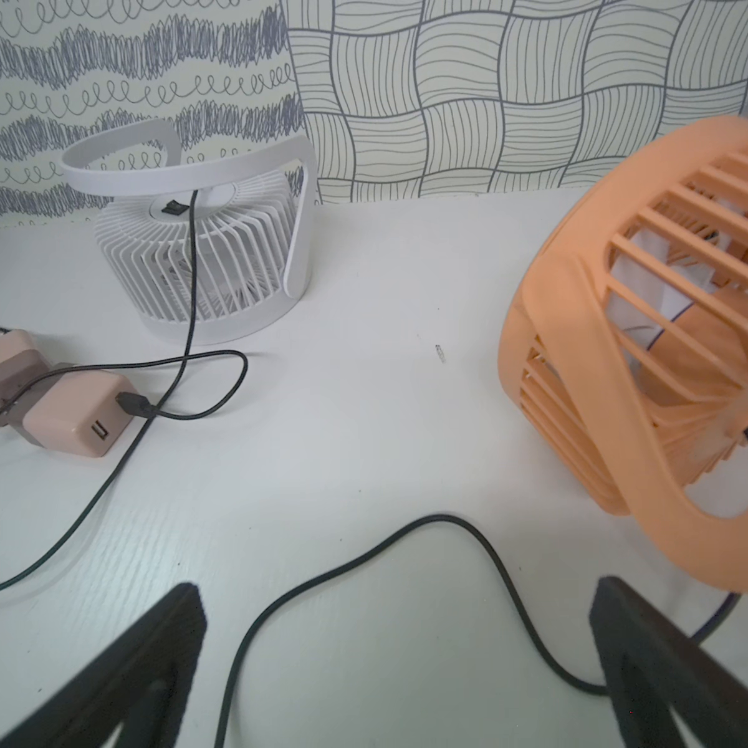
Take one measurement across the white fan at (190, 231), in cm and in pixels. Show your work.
Actual size ≈ 13.8 cm
Edge pixels: (96, 226), (307, 239)
Size in the image = √((307 − 96)² + (239 − 226)²) = 211 px
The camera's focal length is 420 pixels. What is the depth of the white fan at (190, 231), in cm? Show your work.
Depth = focal length × actual size ÷ size in the image = 420 × 13.8 ÷ 211 = 27.5 cm
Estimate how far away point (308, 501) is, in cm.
20.4
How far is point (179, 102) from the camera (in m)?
0.40
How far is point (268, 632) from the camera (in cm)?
16.8
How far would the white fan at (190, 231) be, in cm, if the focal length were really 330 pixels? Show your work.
Depth = focal length × actual size ÷ size in the image = 330 × 13.8 ÷ 211 = 21.6 cm
